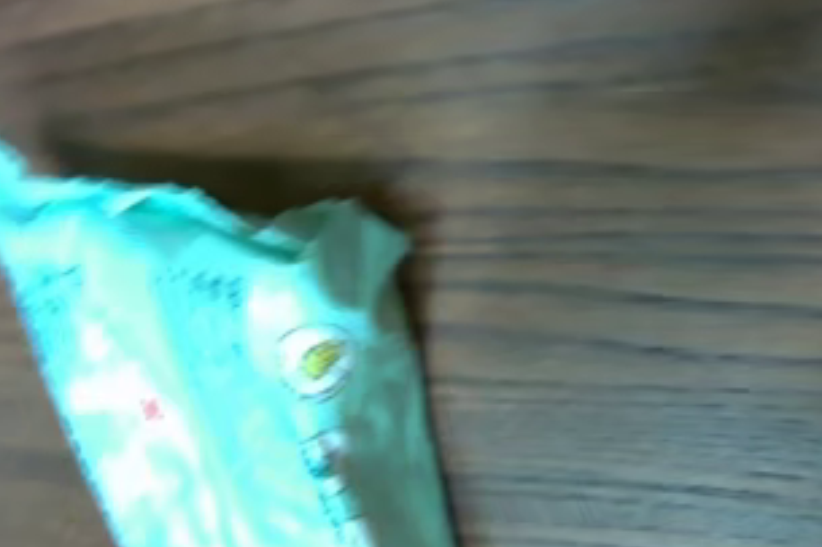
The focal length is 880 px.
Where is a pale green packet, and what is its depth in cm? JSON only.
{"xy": [211, 319], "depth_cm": 13.5}
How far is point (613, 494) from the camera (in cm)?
17.3
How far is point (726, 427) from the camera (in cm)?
16.1
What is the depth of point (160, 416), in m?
0.154
